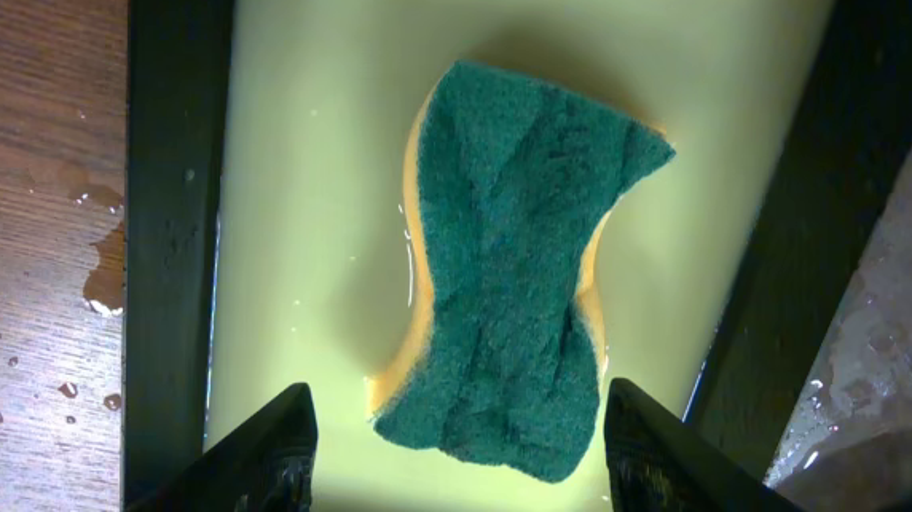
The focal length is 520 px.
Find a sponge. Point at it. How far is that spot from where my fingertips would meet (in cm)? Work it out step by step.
Where the fingertips would meet: at (458, 409), depth ≈ 9.5 cm
Sponge: at (528, 158), depth ≈ 13.3 cm
Ahead = object depth − fingertip depth = 13.3 − 9.5 = 3.8 cm
Right of the fingertips ≈ 1.8 cm
Down from the fingertips ≈ -5.1 cm
Total distance = √(ahead² + right² + down²) = √(3.8² + 1.8² + (-5.1)²) = 6.6 cm
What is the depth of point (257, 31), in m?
0.157
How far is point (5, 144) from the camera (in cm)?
17.2
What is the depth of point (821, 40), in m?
0.152
